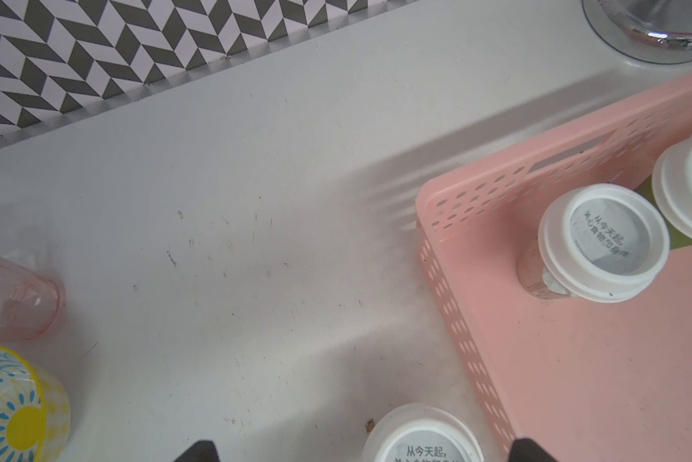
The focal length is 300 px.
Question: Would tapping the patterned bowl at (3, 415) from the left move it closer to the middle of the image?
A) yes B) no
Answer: A

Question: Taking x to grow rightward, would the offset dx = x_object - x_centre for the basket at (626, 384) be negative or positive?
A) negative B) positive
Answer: B

